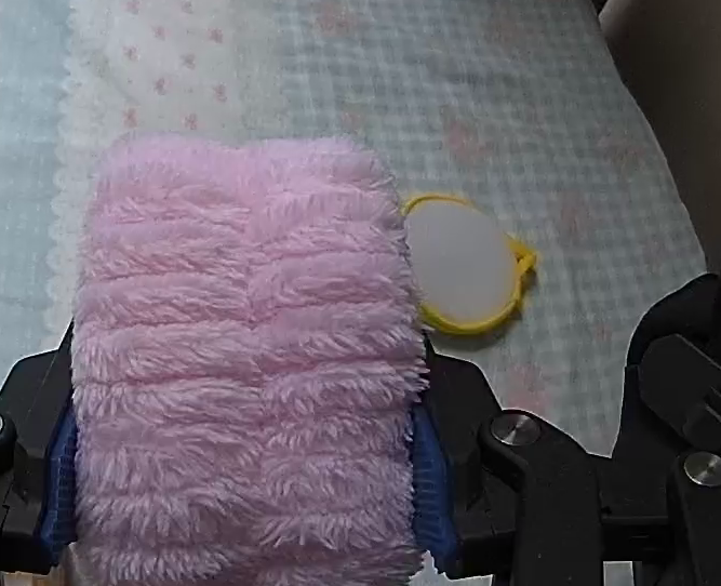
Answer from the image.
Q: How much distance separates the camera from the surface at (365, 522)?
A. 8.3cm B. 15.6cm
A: A.
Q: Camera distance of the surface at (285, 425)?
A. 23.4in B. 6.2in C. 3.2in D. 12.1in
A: C.
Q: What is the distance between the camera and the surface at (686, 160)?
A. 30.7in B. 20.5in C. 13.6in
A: A.
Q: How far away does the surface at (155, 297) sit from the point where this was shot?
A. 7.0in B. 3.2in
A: B.
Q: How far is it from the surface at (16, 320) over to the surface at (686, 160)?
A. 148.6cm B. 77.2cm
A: B.
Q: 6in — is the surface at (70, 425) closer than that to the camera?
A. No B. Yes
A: B.
